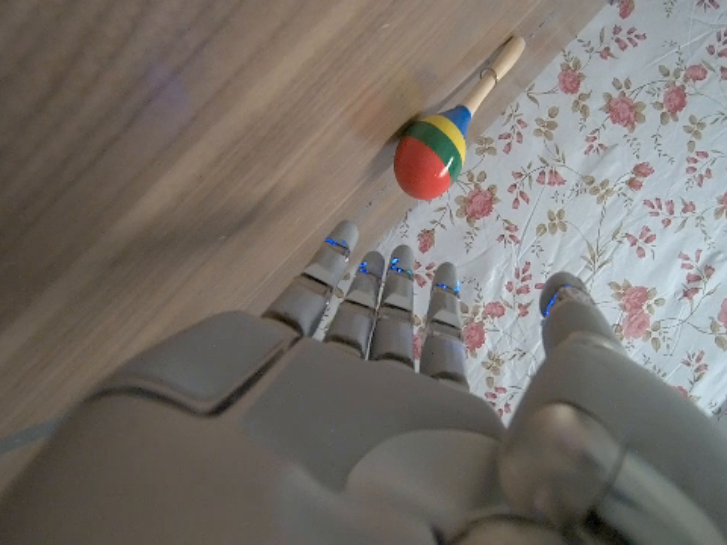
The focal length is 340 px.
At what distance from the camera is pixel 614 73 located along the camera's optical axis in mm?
612

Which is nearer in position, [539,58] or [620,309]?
[539,58]

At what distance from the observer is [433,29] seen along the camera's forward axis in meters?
0.197

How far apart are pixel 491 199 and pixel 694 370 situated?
1.680ft

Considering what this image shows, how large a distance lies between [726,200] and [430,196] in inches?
28.50

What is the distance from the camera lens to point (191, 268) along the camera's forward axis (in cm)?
20.1

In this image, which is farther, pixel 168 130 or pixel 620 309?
pixel 620 309

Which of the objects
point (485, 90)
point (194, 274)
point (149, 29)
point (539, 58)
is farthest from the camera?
point (539, 58)

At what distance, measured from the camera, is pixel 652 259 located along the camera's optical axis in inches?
23.38

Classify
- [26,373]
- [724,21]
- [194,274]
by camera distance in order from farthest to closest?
[724,21] > [194,274] > [26,373]

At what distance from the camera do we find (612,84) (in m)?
0.611

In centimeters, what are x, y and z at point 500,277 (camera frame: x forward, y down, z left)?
(63.7, 1.0, -27.5)

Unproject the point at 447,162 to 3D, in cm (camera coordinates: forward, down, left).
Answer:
(26.9, -8.2, -7.0)

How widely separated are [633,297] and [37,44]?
80.1 cm

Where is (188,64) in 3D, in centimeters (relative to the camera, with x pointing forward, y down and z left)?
(10.9, -5.6, 5.0)

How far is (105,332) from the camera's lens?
18.7cm

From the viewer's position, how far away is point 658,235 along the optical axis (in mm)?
593

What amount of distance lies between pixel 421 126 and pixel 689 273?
26.95 inches

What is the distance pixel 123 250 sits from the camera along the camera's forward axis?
0.150 meters

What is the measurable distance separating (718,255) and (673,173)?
6.94 inches

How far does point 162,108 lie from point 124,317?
0.116m

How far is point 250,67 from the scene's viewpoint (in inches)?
4.95

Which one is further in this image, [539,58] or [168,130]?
[539,58]
